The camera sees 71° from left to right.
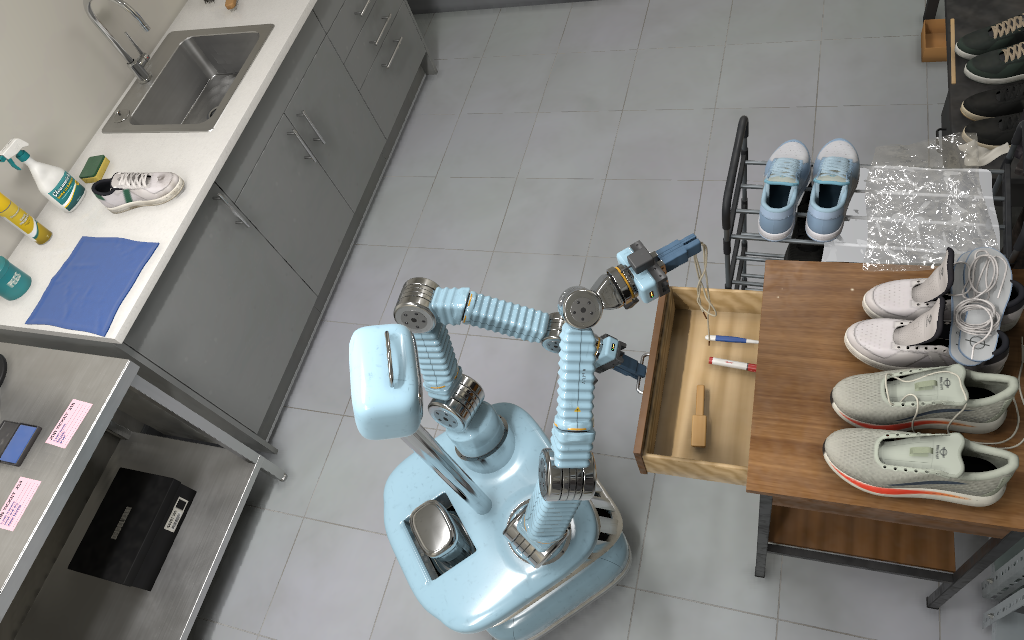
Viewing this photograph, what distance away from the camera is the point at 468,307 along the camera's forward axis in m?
1.556

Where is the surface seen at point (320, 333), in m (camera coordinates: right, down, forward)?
(-0.801, 0.056, 3.005)

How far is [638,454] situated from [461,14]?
3139 millimetres

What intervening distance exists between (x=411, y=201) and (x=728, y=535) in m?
1.964

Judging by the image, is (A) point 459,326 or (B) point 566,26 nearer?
(A) point 459,326

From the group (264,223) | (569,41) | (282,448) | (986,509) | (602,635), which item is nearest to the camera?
(986,509)

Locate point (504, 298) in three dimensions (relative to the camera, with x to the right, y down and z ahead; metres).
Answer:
(-0.030, -0.085, 2.845)

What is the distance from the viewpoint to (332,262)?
298.3 cm

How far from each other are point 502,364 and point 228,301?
98.8cm

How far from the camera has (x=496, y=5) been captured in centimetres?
384.4

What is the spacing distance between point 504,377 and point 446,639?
2.973 feet

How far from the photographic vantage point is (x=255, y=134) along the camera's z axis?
98.40 inches

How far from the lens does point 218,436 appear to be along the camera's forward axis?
2.330 metres

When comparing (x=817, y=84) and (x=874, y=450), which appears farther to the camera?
(x=817, y=84)

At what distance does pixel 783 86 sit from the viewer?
3031 millimetres

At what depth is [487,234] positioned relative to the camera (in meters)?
3.043

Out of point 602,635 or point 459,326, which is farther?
point 459,326

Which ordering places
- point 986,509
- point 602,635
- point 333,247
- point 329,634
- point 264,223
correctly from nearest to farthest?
point 986,509 < point 602,635 < point 329,634 < point 264,223 < point 333,247

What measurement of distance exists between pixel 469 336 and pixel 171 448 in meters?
1.172

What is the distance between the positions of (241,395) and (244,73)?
1127mm

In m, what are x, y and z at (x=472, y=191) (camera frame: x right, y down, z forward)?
(-0.176, -0.572, 3.197)

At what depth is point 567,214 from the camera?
2982 millimetres

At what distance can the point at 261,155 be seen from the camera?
2.536m
